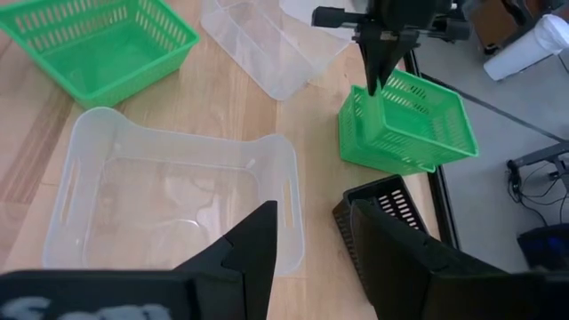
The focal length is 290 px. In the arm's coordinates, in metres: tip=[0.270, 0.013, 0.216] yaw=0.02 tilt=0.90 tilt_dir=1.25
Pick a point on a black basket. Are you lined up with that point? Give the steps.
Black basket: at (386, 194)
Spot straight below the gripper: (211, 270)
Error right in the image ≈ 0.226 m
Error up in the image ≈ 0.108 m
Image right, in the arm's axes = (cos(yaw), sin(yaw)) = (cos(0.02), sin(0.02)) = (1.000, 0.020)
Image up, in the arm's axes = (-sin(yaw), cos(yaw)) = (-0.020, 1.000)
Move = error right × image right + error up × image up = 0.226 × (1.000, 0.020) + 0.108 × (-0.020, 1.000) = (0.224, 0.113) m
New position = tip + move = (0.270, 0.013) + (0.224, 0.113) = (0.494, 0.126) m
Length of the move = √(0.224² + 0.113²) = 0.251 m
Lined up (within 0.02 m)? 0.251 ≥ 0.02, so no
